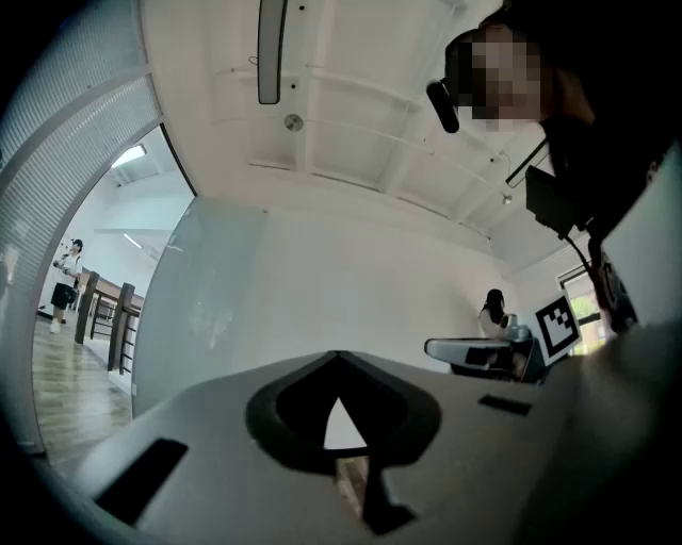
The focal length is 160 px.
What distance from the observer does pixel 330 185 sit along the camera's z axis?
243.6 centimetres

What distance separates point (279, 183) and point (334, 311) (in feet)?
7.00

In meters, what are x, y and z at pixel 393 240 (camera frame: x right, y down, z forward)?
(0.663, -0.382, 1.878)

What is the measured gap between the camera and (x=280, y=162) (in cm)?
243.0

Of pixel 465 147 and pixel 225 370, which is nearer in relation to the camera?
pixel 225 370

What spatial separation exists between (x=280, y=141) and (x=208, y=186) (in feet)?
4.59

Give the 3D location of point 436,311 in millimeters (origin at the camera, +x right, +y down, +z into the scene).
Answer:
(1117, 463, 1654)

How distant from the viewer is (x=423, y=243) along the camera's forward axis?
1975mm

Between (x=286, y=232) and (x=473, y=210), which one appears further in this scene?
(x=473, y=210)

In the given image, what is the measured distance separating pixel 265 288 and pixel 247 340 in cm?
46.0

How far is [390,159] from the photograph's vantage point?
7.127ft

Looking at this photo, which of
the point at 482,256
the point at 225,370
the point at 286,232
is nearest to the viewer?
the point at 225,370

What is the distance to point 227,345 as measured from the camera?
1060mm

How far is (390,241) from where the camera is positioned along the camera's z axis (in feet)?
6.11

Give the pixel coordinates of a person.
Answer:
(66, 280)

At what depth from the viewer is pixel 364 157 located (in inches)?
88.31

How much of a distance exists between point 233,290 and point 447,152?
10.789ft

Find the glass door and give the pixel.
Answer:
(203, 310)

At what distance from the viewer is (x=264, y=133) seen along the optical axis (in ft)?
6.38

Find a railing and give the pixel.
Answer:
(108, 314)
